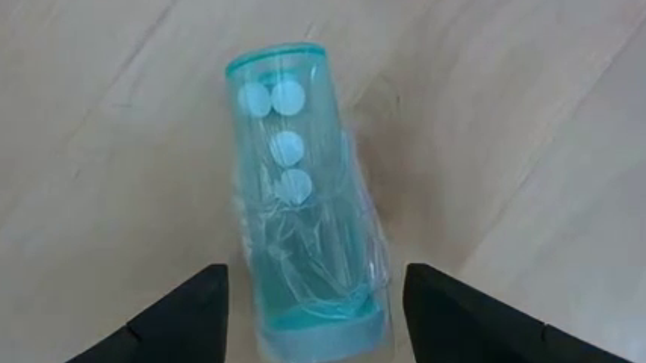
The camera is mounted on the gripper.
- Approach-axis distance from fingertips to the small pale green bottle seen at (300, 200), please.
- 0.8 cm.
